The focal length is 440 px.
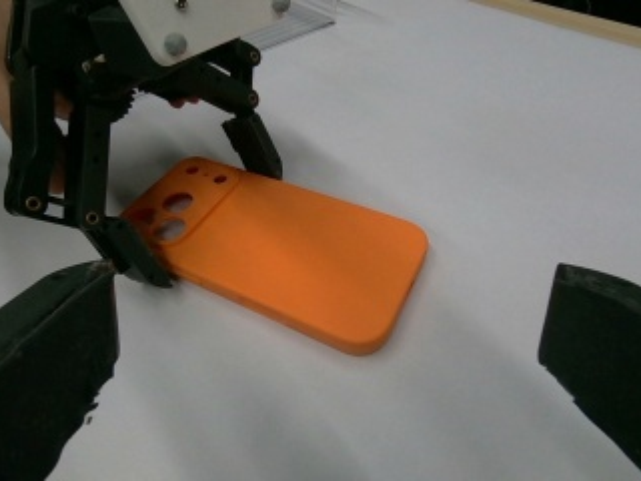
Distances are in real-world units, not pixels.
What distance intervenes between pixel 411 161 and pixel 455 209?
0.152ft

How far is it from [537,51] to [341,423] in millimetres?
341

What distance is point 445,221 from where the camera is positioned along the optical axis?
234mm

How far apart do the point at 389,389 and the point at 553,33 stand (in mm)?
360

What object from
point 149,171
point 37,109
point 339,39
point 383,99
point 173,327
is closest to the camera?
point 37,109

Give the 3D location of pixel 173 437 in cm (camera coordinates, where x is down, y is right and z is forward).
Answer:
(7.5, -5.6, 16.0)

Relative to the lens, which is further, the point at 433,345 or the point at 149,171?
the point at 149,171

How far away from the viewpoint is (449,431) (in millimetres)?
160

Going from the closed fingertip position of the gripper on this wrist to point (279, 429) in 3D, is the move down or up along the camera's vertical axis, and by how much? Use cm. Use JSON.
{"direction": "down", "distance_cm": 6.4}

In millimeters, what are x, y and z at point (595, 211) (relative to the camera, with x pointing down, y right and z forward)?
(-15, 141, 235)

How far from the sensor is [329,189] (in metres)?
0.255

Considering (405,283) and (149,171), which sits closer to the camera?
(405,283)

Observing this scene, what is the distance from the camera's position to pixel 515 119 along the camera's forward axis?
0.296 m

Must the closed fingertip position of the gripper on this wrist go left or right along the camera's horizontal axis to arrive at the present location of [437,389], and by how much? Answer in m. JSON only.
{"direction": "right", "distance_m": 0.045}

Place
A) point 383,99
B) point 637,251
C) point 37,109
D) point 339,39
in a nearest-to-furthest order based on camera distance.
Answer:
point 37,109
point 637,251
point 383,99
point 339,39

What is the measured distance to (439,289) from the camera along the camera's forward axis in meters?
0.204

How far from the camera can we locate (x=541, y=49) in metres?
0.365

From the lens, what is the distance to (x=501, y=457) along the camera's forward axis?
0.154m

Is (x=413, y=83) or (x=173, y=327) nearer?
(x=173, y=327)

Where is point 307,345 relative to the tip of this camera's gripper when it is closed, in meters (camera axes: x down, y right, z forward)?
(0.038, -0.005, 0.073)

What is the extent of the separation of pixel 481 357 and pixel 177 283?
0.141 metres

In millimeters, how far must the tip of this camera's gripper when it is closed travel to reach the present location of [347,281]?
82

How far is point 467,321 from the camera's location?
0.629 ft

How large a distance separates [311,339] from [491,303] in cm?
8.1

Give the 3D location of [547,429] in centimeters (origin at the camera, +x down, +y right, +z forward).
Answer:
(6.7, 8.0, 16.0)

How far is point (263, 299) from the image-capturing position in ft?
0.616

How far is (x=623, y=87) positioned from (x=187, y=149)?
305 millimetres
